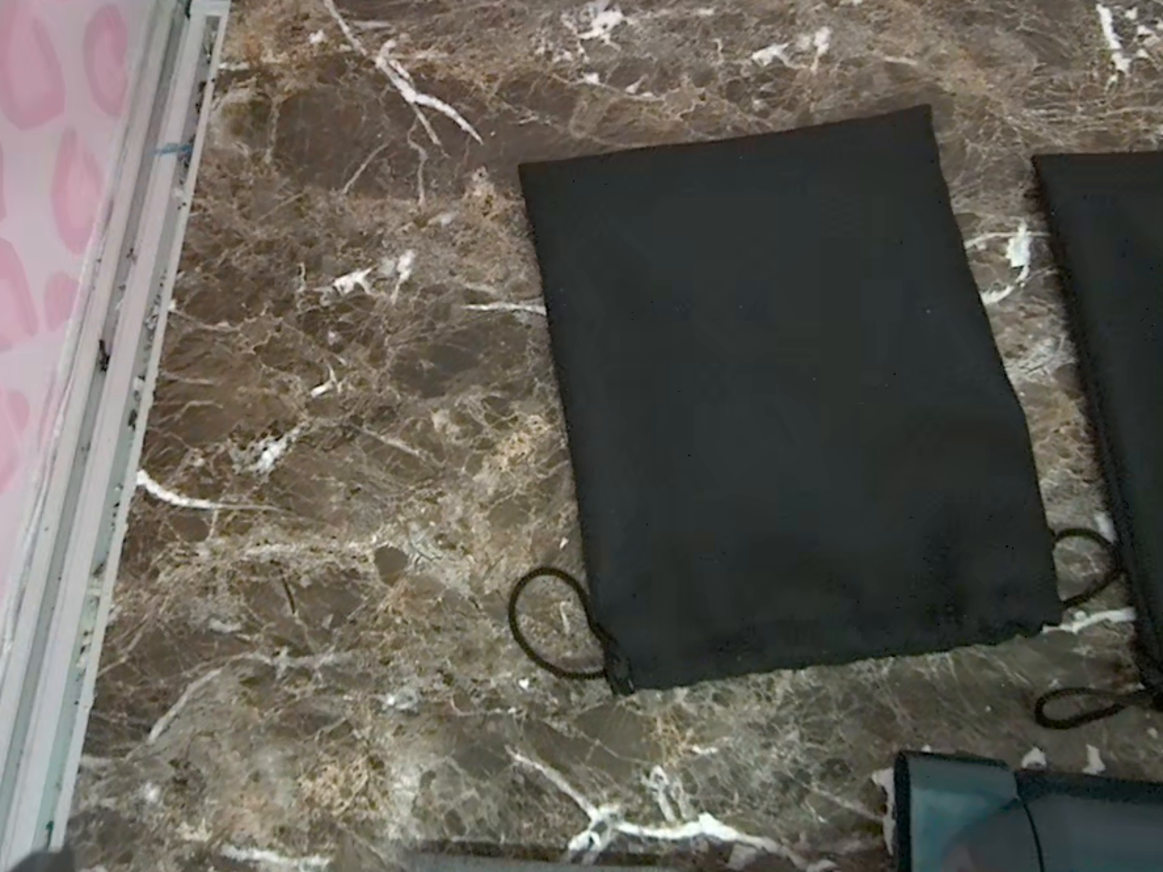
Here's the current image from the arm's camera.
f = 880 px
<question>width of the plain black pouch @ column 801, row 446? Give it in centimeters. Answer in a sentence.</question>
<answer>For the plain black pouch @ column 801, row 446, the width is 20.1 cm.</answer>
